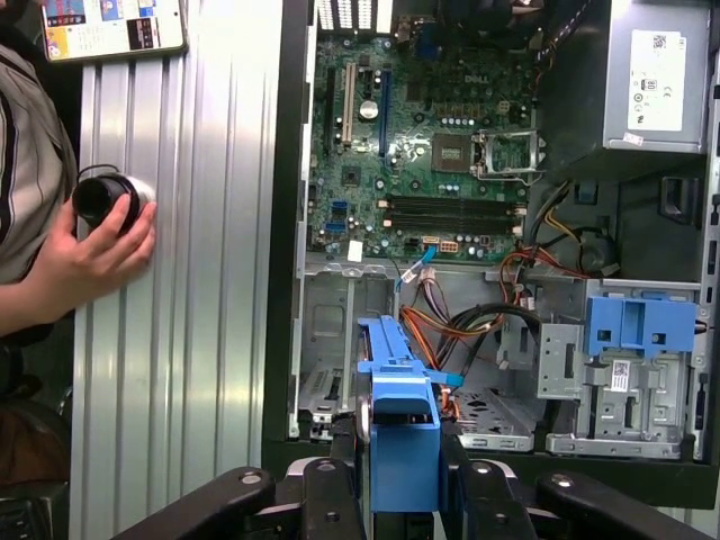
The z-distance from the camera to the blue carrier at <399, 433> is thirteen centimetres.
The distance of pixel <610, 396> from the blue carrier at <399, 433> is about twenty-nine centimetres.
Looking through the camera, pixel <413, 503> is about thirteen centimetres away.
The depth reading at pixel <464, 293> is fifty centimetres.
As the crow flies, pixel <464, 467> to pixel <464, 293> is forty centimetres.
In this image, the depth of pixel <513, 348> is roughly forty-five centimetres.
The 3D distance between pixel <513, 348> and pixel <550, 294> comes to seven centimetres.
